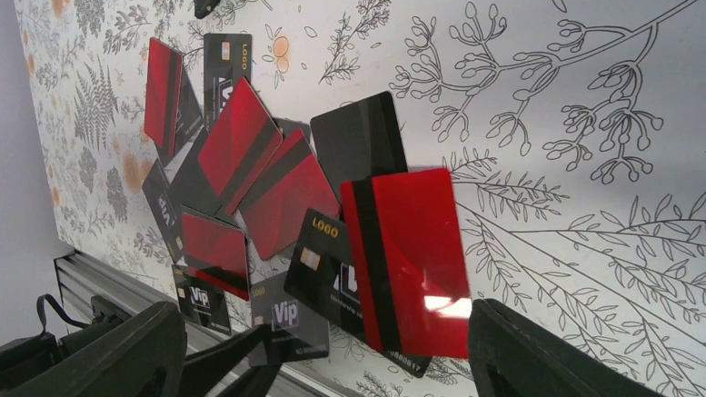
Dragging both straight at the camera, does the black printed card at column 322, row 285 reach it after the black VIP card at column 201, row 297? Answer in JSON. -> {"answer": "no"}
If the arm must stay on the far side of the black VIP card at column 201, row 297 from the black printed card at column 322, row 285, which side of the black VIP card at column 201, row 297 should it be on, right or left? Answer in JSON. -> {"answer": "left"}
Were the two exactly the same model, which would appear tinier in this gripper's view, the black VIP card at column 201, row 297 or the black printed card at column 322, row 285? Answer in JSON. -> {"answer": "the black VIP card"}
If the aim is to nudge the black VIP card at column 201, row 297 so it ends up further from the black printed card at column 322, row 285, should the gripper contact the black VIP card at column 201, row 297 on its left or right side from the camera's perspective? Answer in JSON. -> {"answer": "right"}
